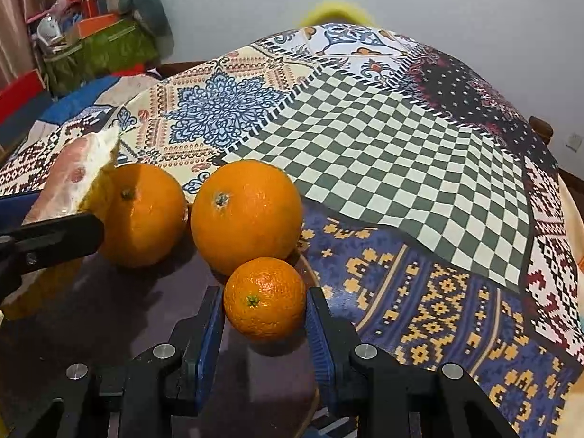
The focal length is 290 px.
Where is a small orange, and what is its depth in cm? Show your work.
Position in the image: (265, 297)
Edges: (260, 342), (268, 257)
Span in the image = √((268 − 260)² + (342 − 257)²) = 85 px
Actual span ≈ 3.4 cm
Depth = focal length × actual span / span in the image = 290 × 3.4 / 85 = 11.6 cm
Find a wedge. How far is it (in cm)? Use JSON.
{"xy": [79, 176], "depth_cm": 12.0}
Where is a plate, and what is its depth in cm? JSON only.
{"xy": [222, 433], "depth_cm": 9.8}
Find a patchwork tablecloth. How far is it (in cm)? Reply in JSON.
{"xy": [387, 157], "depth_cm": 22.9}
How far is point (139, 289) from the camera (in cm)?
16.8
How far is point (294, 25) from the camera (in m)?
1.054
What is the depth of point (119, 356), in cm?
13.7
